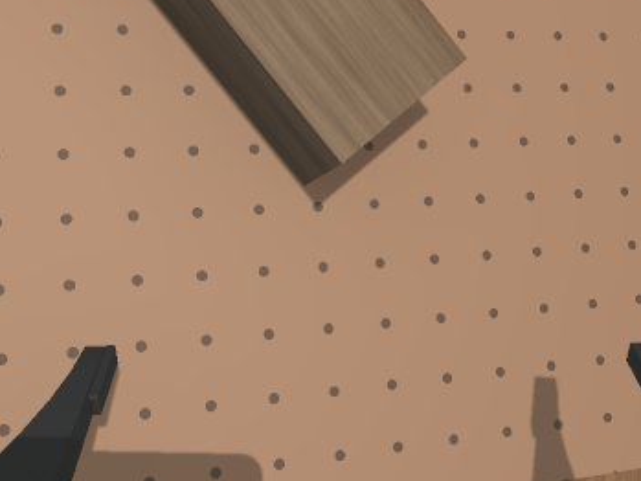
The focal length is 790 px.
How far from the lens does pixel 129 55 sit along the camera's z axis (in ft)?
0.59

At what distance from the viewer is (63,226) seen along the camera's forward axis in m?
0.17

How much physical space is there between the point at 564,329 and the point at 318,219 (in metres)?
0.07

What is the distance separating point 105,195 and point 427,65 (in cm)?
7.6

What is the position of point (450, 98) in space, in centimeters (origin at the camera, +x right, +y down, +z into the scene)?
(3.3, -3.7, 20.2)

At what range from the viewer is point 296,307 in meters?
0.18

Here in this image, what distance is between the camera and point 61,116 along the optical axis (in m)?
0.17

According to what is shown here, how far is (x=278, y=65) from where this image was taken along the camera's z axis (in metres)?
0.16

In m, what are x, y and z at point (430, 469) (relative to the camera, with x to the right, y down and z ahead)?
(0.026, 0.054, 0.190)

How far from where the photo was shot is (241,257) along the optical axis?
7.16 inches

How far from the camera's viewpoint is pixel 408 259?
0.637ft

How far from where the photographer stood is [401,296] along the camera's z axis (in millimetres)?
193

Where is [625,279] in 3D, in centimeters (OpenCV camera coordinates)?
(8.1, 1.0, 21.2)

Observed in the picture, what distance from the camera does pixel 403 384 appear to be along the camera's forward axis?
191 millimetres
